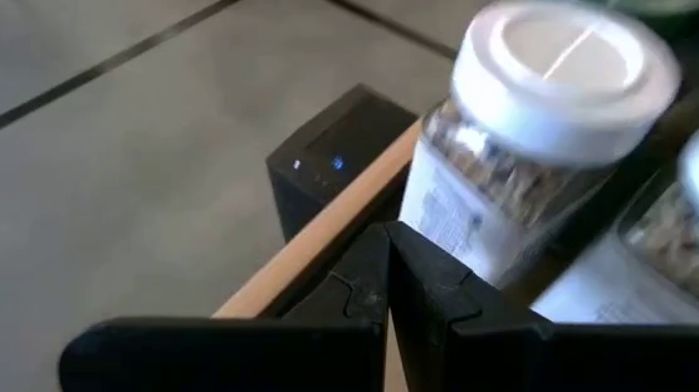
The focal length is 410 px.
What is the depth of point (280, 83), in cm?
148.7
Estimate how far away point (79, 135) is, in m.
1.347
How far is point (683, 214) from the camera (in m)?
0.083
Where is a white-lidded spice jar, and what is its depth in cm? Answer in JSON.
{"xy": [566, 77], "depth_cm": 8.4}
